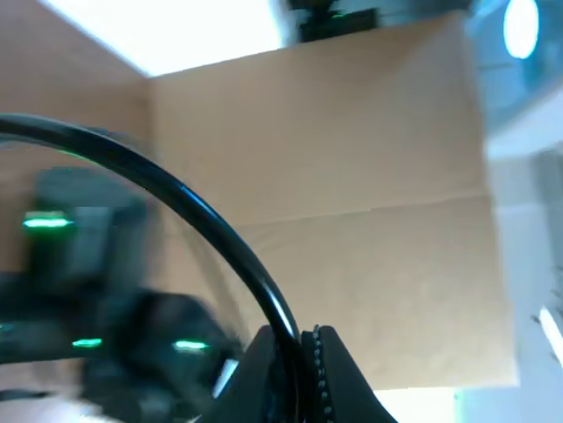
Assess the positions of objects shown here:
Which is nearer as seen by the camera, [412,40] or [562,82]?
[412,40]

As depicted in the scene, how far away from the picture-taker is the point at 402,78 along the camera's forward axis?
2.767 feet

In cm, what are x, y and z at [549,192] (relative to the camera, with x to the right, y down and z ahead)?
(228.5, -16.5, 312.6)

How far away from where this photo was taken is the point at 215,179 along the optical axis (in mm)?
940

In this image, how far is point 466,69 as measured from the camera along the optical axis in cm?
81.4

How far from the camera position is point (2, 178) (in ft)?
1.794

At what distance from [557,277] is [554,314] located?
31.7 cm

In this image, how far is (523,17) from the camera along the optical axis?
265.9 cm

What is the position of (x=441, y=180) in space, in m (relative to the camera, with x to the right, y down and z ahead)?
(0.351, -0.068, 0.819)

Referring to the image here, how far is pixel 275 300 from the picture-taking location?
3.50 inches

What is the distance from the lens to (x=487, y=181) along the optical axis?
79.9 centimetres

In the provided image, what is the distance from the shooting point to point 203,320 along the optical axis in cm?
26.9

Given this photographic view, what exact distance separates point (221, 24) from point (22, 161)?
46.7 centimetres

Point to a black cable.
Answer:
(214, 223)

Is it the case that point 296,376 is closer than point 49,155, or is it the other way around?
point 296,376

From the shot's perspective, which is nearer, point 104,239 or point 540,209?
point 104,239

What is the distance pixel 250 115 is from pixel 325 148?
20.1 centimetres

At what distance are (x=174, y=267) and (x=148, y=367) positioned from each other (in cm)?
76.5

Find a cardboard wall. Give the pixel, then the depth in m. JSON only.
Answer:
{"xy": [365, 153], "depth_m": 0.858}
